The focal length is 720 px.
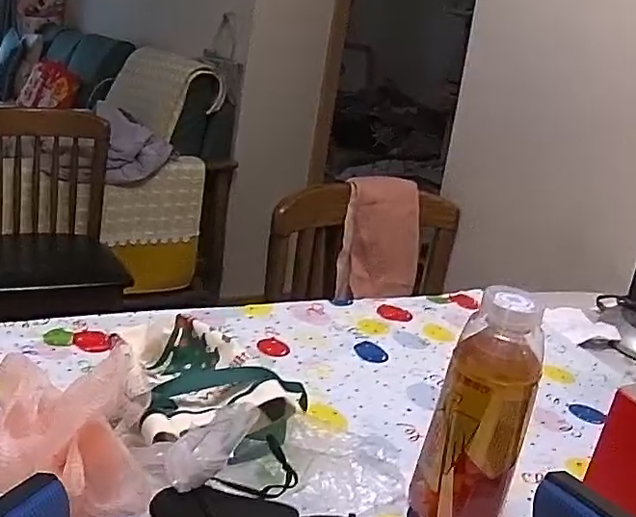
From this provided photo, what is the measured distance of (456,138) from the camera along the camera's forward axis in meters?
1.438

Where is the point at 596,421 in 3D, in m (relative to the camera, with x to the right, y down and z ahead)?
(0.282, 0.161, 0.677)

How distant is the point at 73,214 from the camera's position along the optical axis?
1.855 m

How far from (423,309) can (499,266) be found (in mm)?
520

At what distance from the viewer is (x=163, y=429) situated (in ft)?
1.607

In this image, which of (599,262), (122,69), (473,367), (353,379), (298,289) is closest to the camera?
(473,367)

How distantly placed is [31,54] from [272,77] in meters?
2.178

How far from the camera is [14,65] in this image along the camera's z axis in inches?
149.67

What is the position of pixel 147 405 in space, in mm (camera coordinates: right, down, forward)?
(-118, 102, 483)

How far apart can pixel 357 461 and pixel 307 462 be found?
43 mm

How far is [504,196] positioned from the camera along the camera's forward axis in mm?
1329

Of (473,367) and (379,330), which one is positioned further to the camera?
(379,330)

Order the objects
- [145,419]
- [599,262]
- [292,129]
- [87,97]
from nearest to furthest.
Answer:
[145,419]
[599,262]
[292,129]
[87,97]

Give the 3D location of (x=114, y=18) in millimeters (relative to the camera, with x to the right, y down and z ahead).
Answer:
(-997, -1197, 3334)

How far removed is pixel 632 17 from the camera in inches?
41.49

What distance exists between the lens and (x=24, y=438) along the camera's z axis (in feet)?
1.284

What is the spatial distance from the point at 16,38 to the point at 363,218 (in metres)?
3.379

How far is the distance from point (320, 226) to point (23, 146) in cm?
94.0

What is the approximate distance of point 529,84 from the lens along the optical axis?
125.6 centimetres

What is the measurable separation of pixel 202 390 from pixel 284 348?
201mm

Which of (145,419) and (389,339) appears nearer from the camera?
(145,419)

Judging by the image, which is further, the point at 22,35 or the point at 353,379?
the point at 22,35

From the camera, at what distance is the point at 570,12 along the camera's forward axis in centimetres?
116.1
